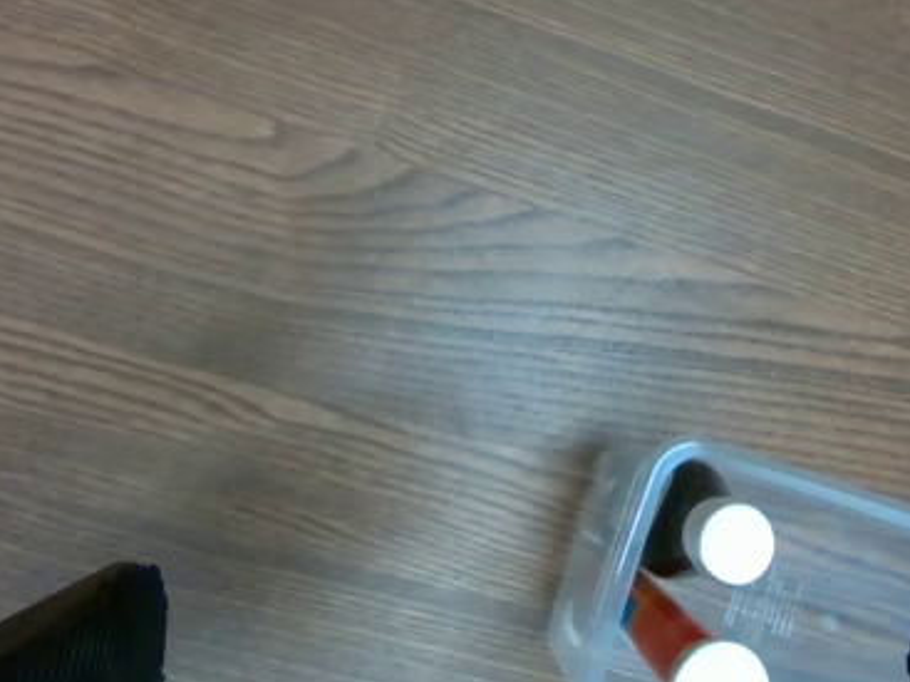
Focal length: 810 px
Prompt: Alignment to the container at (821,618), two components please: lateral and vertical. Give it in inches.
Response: right: 6.0, down: 10.1

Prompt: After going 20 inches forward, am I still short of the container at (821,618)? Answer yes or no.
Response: no

